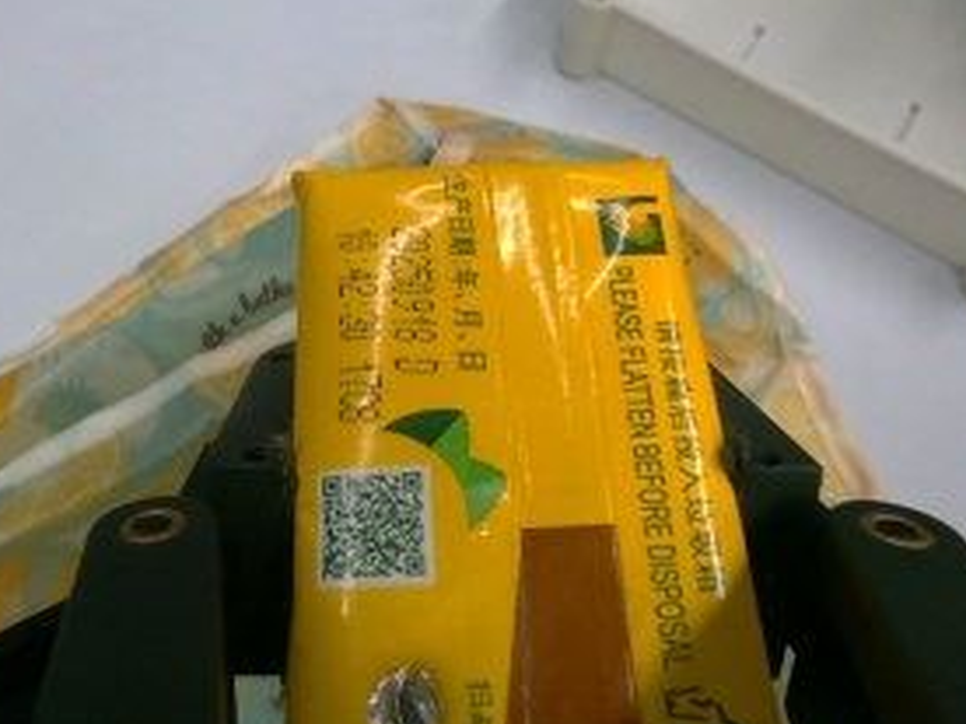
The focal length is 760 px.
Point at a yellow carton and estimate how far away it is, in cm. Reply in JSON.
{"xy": [526, 634], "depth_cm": 7.0}
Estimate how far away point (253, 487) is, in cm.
7.7
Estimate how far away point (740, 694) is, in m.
0.068
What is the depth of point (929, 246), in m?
0.254
